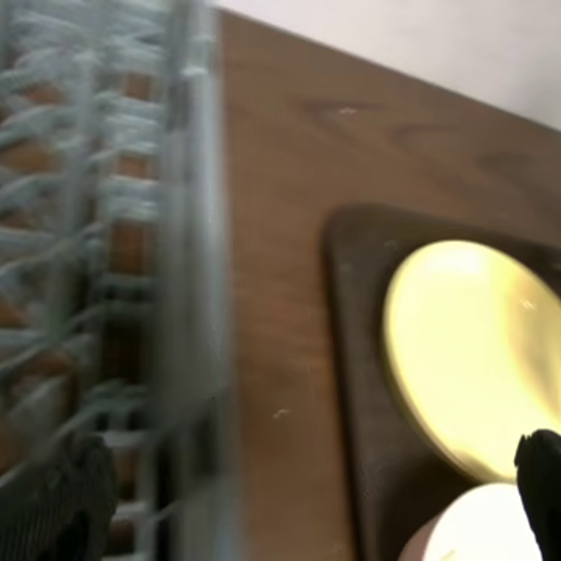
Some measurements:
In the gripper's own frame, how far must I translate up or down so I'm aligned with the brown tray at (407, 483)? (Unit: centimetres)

down: 16.2

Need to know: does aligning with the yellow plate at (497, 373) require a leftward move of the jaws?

no

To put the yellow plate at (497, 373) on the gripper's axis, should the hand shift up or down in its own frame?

down

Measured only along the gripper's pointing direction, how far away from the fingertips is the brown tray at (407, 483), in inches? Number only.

5.5

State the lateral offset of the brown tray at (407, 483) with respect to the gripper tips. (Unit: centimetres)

right: 5.5

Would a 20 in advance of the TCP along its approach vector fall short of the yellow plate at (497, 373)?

no

